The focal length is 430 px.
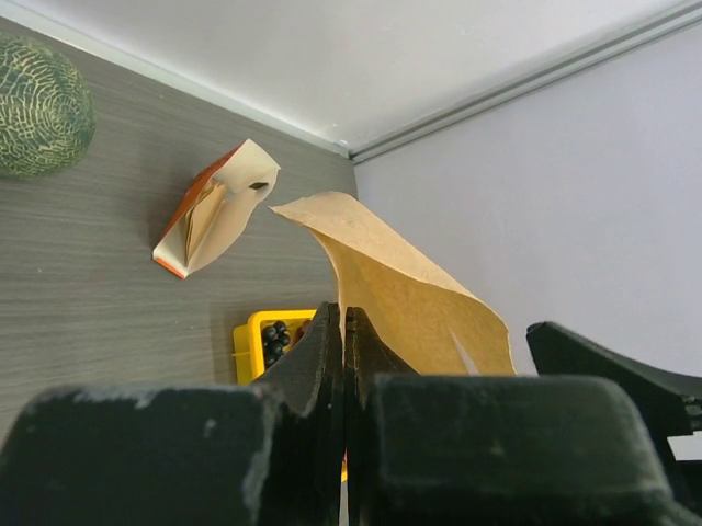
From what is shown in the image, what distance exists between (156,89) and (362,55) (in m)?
0.294

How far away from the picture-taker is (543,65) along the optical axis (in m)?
0.719

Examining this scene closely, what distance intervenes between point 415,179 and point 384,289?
76.5cm

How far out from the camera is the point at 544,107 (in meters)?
0.743

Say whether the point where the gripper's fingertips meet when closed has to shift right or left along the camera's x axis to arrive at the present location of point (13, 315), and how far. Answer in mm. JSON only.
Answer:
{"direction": "left", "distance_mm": 309}

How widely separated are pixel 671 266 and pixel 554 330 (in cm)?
56.3

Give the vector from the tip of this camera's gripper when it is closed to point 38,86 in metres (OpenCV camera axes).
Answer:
(-0.246, -0.161, 0.190)

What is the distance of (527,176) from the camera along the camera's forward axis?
0.754 metres

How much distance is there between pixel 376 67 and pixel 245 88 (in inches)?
8.20

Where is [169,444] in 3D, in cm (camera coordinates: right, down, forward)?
(-1.3, 1.3, 3.1)

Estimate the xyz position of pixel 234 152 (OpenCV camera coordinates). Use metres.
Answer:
(-0.135, -0.129, 0.491)

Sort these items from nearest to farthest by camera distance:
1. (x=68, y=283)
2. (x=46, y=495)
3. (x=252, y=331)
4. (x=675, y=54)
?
(x=46, y=495) → (x=68, y=283) → (x=252, y=331) → (x=675, y=54)

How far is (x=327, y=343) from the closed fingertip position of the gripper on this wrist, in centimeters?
4.1

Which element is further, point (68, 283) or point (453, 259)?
point (453, 259)

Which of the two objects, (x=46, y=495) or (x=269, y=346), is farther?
(x=269, y=346)

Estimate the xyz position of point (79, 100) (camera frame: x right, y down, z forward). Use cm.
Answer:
(-23.8, -14.4, 37.2)

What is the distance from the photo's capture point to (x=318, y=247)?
2.537 feet

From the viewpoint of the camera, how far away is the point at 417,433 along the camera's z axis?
34mm

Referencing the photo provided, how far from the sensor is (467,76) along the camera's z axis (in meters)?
0.731

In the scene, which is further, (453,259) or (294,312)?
(453,259)

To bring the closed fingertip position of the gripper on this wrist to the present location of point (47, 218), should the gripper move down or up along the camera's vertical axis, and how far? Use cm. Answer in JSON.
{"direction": "up", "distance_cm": 6.6}

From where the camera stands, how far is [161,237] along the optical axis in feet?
1.733

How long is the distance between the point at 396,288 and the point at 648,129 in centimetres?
70.4

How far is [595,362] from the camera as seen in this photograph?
0.671ft

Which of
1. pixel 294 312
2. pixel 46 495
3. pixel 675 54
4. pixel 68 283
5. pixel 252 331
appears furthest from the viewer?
pixel 675 54

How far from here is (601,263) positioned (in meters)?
0.679

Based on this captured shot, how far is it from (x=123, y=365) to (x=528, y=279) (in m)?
0.624
